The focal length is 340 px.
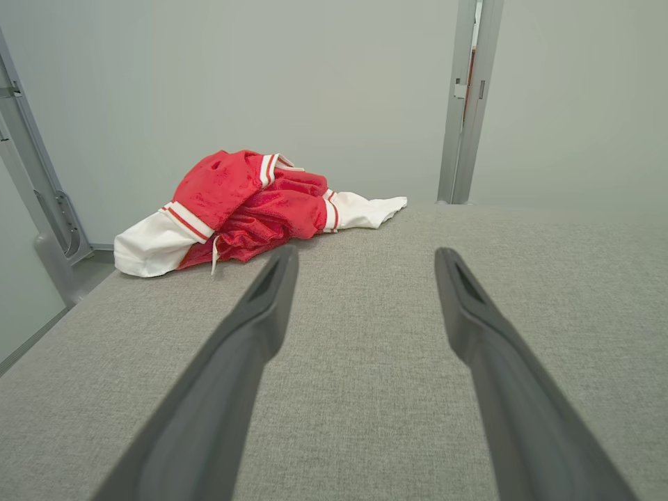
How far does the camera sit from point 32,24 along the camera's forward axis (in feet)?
2.312

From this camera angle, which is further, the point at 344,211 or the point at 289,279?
the point at 344,211

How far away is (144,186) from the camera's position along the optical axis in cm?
87.7

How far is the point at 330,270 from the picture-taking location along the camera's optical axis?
329 mm

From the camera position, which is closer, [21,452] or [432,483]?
[432,483]

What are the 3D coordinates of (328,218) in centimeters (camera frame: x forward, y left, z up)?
(38.4, 0.5, 3.7)

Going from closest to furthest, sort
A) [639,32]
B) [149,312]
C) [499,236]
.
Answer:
[149,312] → [499,236] → [639,32]

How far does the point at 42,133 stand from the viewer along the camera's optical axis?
84.3 cm

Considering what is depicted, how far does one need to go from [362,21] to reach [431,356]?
63.5 centimetres

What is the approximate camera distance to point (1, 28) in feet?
2.355

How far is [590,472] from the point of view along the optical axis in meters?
0.047

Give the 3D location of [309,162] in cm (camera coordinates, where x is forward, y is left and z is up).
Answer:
(77.8, 5.4, 20.3)

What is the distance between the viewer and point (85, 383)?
245 millimetres

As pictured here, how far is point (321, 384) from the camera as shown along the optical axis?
227 mm

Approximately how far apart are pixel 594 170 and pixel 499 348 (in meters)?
0.833

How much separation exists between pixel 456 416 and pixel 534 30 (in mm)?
695

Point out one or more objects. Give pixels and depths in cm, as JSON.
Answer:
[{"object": "garment", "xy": [238, 204], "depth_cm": 33.0}]

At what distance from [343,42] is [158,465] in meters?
0.735
